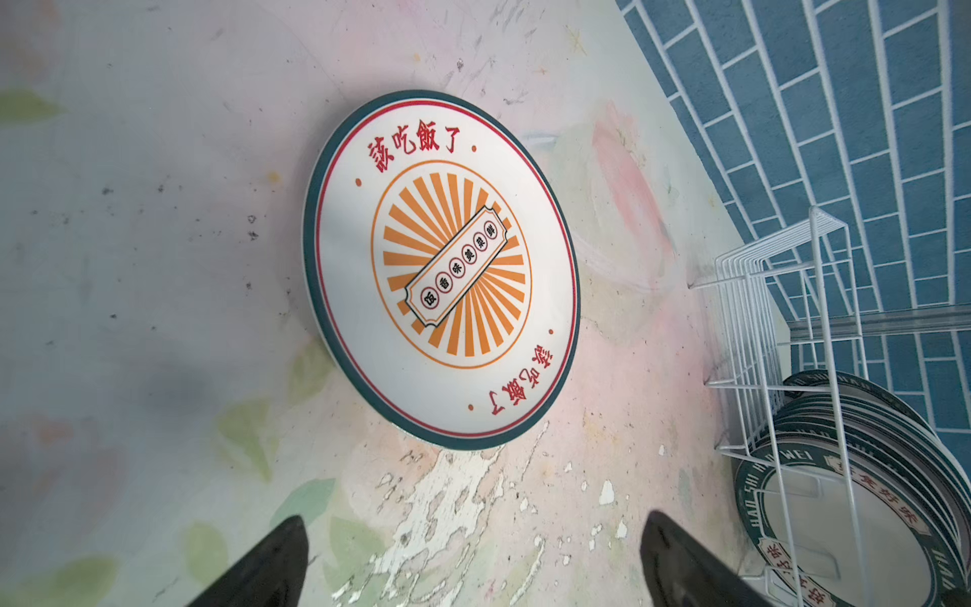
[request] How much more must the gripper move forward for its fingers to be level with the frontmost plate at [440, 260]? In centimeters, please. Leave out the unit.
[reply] 13
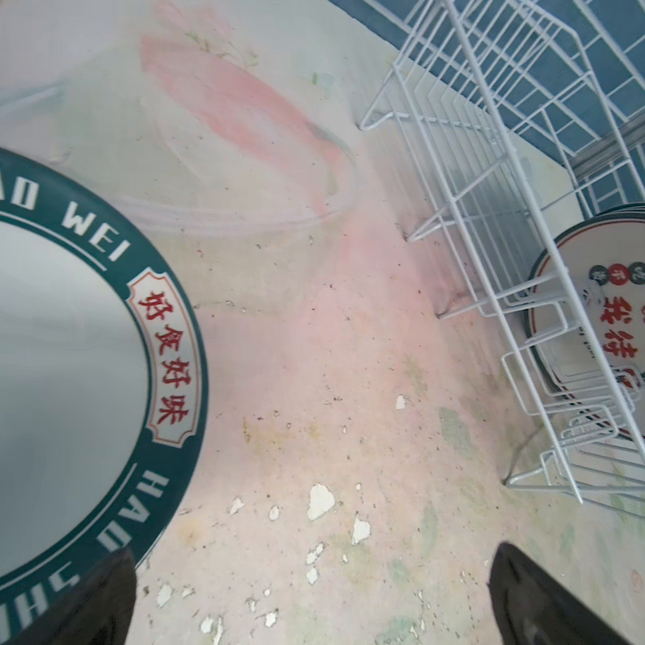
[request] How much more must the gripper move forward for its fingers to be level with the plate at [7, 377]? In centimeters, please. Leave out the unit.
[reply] 6
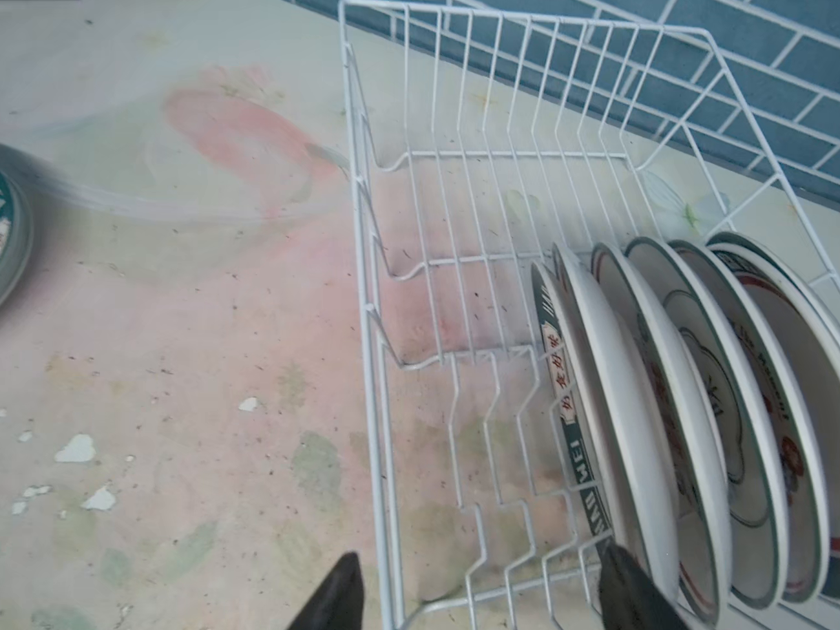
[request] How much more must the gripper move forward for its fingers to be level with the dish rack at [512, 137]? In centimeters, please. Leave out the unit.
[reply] 44
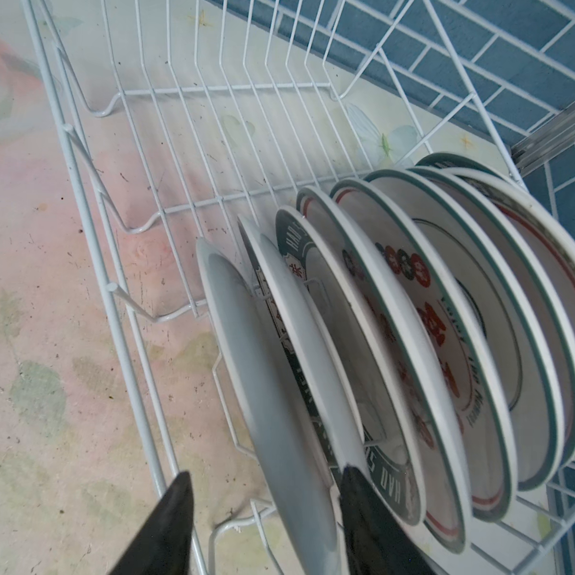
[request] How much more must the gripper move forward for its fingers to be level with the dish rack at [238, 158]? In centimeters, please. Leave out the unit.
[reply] 29
